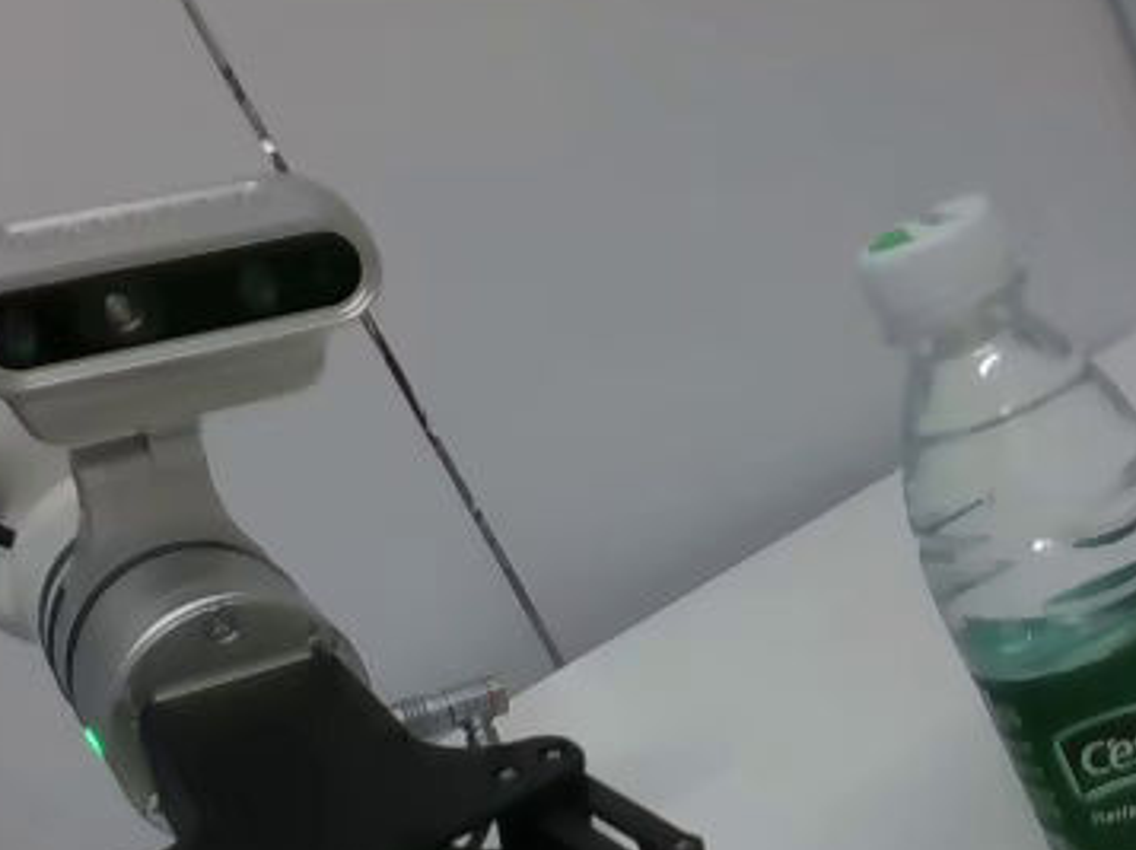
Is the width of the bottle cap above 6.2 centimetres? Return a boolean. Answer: false
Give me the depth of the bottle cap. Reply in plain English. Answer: Relative to the camera, the bottle cap sits at a depth of 39.9 centimetres.
